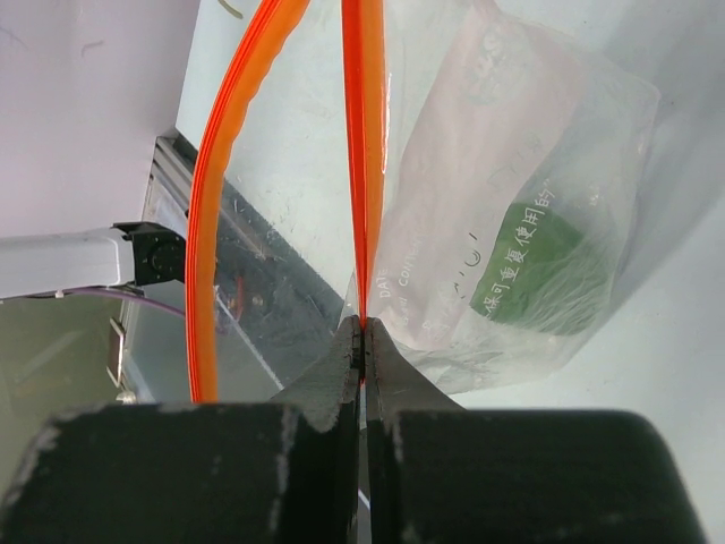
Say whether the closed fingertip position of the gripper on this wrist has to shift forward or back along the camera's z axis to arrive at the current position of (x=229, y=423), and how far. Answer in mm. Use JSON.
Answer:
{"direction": "back", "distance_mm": 115}

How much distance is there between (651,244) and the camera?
286 mm

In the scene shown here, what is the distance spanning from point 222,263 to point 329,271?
23.4cm

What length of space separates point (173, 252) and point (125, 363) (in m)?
0.62

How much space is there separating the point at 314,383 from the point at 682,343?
11.21 inches

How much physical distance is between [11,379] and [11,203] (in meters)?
0.59

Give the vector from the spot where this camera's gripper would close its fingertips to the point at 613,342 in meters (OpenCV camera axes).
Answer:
(0.173, 0.030, 0.157)

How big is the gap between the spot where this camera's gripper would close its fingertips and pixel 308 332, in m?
0.40

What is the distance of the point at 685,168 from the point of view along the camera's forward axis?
270 millimetres

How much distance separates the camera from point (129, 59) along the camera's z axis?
0.66 metres

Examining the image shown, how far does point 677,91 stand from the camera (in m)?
0.27

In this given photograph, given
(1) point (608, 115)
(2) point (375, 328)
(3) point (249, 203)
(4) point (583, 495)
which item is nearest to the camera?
(4) point (583, 495)

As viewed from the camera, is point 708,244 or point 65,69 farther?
point 65,69

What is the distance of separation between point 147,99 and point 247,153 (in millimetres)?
255

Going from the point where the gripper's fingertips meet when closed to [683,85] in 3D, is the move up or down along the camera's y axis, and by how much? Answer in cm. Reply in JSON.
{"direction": "up", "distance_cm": 13.3}

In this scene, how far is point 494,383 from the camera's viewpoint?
37.4cm

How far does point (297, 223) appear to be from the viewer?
535 mm

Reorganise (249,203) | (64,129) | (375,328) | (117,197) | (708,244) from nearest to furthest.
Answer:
(375,328), (708,244), (249,203), (64,129), (117,197)

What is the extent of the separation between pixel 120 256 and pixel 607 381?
49.3 centimetres

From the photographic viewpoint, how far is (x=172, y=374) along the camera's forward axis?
82.7 cm

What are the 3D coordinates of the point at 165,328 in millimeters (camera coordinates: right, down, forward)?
(-379, 99, 827)

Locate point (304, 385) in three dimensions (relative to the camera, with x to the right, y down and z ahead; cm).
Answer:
(-1.3, 2.2, 8.8)

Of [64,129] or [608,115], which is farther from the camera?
[64,129]

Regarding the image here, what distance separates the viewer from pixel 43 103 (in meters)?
0.62

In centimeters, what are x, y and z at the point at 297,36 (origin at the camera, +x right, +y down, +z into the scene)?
(-8.0, -27.3, 50.3)

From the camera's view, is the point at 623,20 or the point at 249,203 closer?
the point at 623,20

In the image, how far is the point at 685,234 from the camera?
0.895 ft
